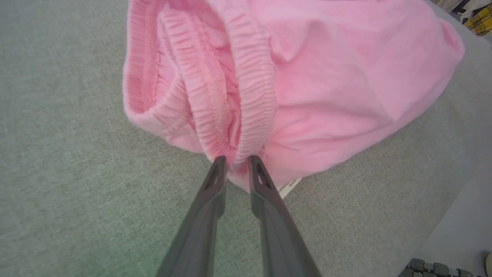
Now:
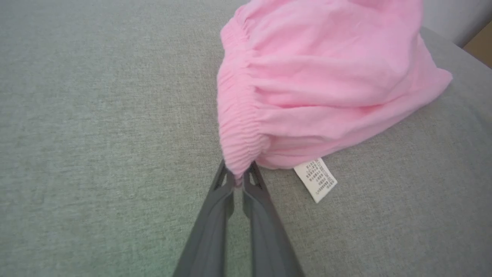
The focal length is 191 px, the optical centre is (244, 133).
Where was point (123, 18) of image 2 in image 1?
out of view
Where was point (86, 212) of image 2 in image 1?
out of view
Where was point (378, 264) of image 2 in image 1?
out of view
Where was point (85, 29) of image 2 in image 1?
out of view
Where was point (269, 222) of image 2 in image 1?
on the gripper
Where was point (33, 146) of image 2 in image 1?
out of view
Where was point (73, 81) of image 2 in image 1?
out of view
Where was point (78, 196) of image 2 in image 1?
out of view
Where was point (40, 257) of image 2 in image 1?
out of view
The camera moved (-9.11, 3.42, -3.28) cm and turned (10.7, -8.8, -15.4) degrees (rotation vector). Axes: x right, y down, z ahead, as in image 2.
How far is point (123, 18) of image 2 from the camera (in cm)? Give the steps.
In image 1: out of view, so can't triangulate
Estimated depth ≈ 20.6 cm
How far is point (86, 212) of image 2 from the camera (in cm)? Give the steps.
In image 1: out of view, so can't triangulate
Estimated depth ≈ 9.8 cm
